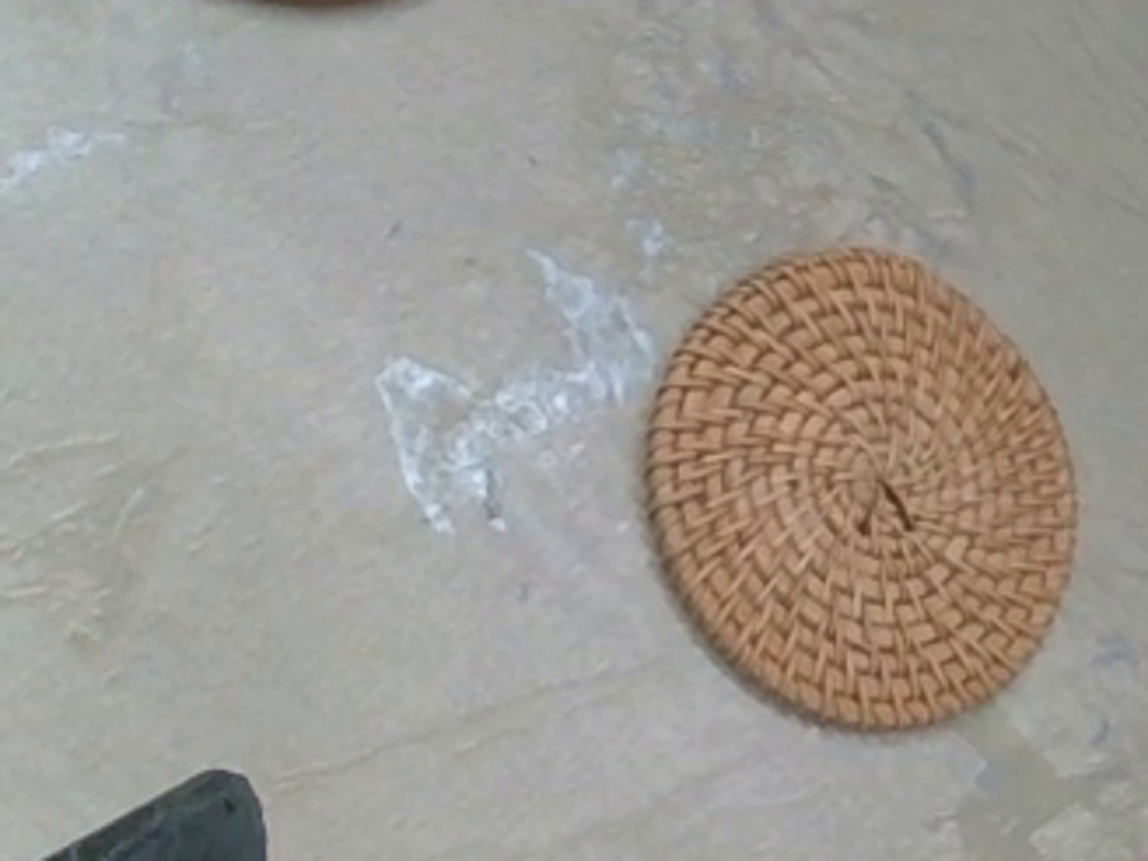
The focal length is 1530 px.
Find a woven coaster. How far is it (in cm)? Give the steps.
Location: (855, 442)
Opposite edges: (696, 327), (1027, 658)
Apparent span = √((1027 − 696)² + (658 − 327)²) = 468 px
Physical span ≈ 9.9 cm
Distance = focal length × physical span ÷ apparent span = 1530 × 9.9 ÷ 468 = 32.4 cm
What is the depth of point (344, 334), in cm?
27.9
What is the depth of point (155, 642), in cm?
26.1
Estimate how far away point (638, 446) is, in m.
0.299
